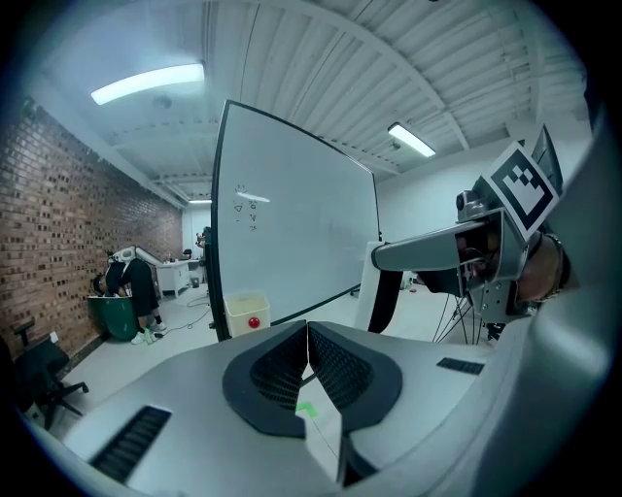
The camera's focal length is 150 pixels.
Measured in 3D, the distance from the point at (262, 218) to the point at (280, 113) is 2.3 m.
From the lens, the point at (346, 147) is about 2.6 m away.
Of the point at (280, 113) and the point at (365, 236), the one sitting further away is the point at (280, 113).
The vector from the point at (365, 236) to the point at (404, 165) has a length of 3.6 m.
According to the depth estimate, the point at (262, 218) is 0.5 m from the camera.
